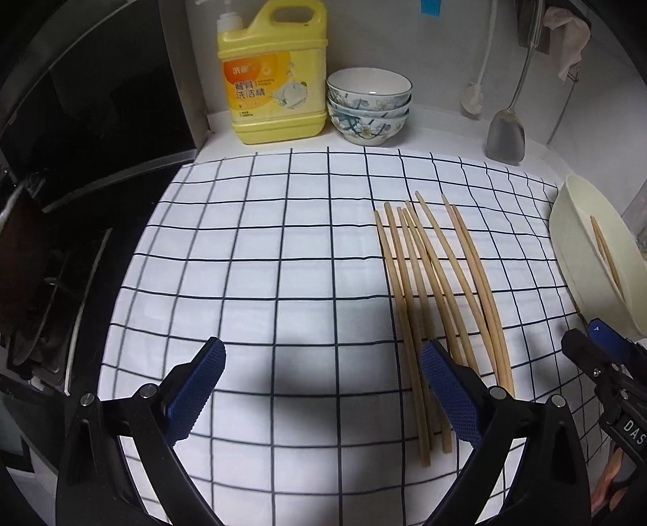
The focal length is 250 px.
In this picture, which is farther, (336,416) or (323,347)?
(323,347)

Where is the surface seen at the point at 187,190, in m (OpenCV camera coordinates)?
(-0.170, -0.100, 0.267)

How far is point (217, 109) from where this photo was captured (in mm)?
336

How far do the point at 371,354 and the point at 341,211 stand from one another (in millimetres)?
147

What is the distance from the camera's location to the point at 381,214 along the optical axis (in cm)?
25.3

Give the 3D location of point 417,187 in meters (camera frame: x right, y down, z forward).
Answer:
(0.115, -0.101, 0.276)

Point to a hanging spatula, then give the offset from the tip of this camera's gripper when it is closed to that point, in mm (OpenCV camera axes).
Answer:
(506, 138), offset (313, -261, 163)

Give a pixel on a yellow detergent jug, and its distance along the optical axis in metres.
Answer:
(275,81), 0.244 metres

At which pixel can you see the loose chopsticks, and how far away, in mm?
(435, 291), 204 mm

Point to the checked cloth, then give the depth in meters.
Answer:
[259, 259], 0.223 meters

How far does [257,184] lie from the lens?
27.1 cm

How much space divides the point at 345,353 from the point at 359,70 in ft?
1.24

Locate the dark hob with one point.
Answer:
(61, 251)

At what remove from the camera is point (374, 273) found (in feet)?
0.70

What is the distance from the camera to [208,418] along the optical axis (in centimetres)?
14.8

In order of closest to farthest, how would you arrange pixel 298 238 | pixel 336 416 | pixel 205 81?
pixel 336 416 < pixel 298 238 < pixel 205 81

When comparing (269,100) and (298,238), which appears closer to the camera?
(298,238)

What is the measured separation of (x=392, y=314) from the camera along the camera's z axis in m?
0.20

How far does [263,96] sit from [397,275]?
27.6cm

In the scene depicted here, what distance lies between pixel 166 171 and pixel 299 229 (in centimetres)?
26.4

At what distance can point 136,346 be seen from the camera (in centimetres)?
16.4

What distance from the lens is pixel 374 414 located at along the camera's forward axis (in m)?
0.15
